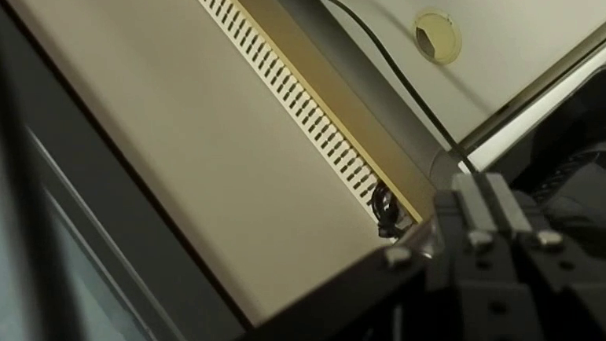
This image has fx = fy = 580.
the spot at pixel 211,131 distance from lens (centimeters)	73
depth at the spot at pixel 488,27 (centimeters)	68
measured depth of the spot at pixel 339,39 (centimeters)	84
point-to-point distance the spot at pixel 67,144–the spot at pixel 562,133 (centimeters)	50
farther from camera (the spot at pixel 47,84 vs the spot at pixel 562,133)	spot at pixel 47,84
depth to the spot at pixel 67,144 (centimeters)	65
